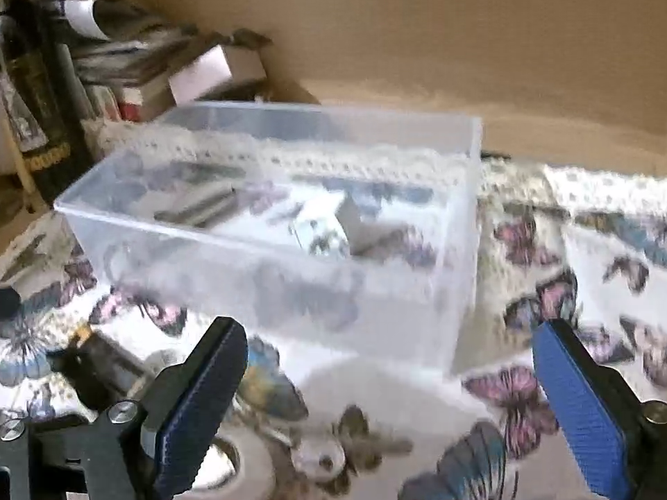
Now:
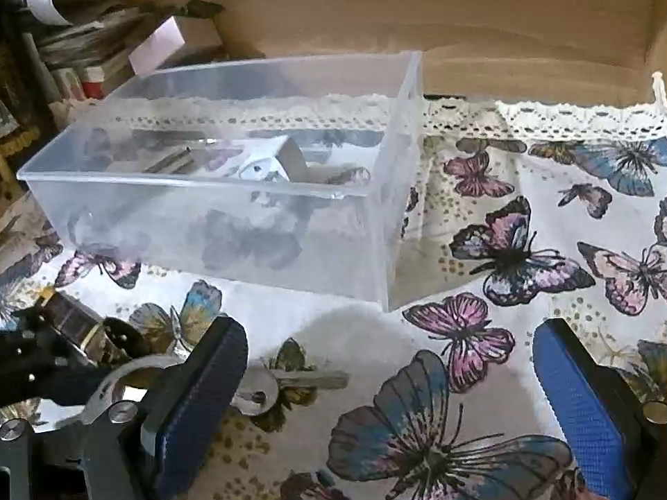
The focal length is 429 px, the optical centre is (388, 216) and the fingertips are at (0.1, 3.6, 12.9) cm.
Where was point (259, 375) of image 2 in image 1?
[323, 441]
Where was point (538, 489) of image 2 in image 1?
out of view
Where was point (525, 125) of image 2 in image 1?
[569, 193]
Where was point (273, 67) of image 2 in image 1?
[323, 114]
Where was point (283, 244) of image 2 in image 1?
[340, 304]
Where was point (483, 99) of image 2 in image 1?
[529, 161]
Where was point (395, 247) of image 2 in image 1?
[454, 316]
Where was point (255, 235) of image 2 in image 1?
[309, 291]
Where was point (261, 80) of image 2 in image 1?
[309, 124]
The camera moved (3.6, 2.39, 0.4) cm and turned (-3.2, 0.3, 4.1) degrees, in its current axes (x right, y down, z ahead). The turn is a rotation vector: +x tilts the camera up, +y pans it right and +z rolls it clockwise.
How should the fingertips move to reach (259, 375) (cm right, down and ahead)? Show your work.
In image 1: (323, 441)
Lens distortion: too large to triangulate
Depth ≈ 18.5 cm
Right of the camera ≈ -6.1 cm
Down from the camera ≈ 7.5 cm
From the fingertips = (right, down, depth) − fingertips = (-6.1, 7.5, 18.5) − (0.1, 3.6, 12.9) = (-6.2, 3.9, 5.6) cm
Between the fingers? no
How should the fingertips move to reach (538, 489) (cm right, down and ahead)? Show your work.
In image 1: out of view, so can't triangulate
Depth ≈ 13.1 cm
Right of the camera ≈ 5.7 cm
Down from the camera ≈ 10.4 cm
From the fingertips = (right, down, depth) − fingertips = (5.7, 10.4, 13.1) − (0.1, 3.6, 12.9) = (5.6, 6.8, 0.2) cm
Between the fingers? no
